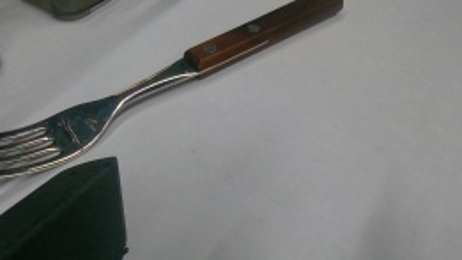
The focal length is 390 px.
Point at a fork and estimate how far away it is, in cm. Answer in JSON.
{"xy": [20, 151], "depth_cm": 14.4}
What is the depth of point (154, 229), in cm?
13.2
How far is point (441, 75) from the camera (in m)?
0.203
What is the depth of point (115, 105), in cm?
16.2
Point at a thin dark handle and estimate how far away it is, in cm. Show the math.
Location: (282, 23)
Endpoints: (259, 18), (271, 44)
Size in the image = sqrt((271 - 259)^2 + (44 - 18)^2) = 29 px
Actual size: about 1.5 cm
Distance = focal length * actual size / size in the image = 390 * 1.5 / 29 = 20.2 cm
